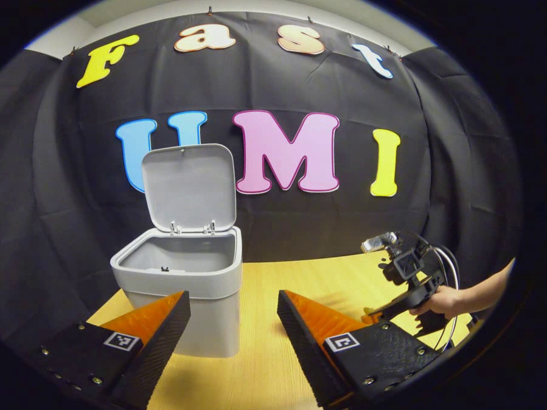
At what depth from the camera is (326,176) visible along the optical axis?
65.9 cm

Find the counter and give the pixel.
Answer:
(263,365)

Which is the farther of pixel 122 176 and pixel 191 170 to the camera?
pixel 122 176

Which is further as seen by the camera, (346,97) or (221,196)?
(346,97)

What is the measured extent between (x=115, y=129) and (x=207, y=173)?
0.495m

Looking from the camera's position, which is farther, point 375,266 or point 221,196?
point 375,266

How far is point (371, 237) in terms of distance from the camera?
2.562 feet

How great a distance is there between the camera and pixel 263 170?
0.631 metres

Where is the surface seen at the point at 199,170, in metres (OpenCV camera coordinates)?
(-0.142, -0.079, 0.357)

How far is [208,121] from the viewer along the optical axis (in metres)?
0.552

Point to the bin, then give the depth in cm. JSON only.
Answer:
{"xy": [213, 316], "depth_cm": 23.9}

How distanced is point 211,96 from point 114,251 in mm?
834

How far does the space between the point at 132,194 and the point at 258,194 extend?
461mm

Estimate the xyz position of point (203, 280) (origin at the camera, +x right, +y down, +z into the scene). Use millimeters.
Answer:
(-84, 109, 215)

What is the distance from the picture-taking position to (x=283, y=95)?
21.83 inches

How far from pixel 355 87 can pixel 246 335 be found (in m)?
0.966

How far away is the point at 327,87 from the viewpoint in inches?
21.84

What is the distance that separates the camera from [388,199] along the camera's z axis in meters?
0.725

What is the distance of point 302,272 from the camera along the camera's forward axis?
0.691 metres
